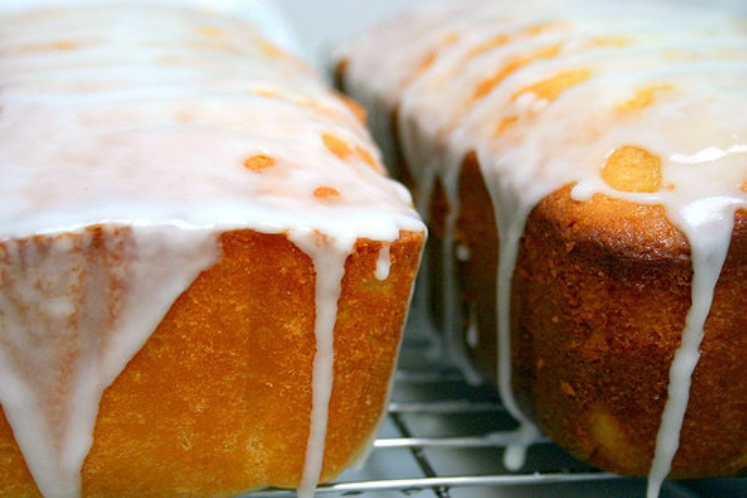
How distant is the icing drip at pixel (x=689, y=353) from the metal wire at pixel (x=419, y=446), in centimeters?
7.8cm.

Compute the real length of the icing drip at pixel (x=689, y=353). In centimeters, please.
6.8cm.

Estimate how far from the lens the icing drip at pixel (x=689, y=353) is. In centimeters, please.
32.0cm.

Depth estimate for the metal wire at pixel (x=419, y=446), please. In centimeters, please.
36.1cm.

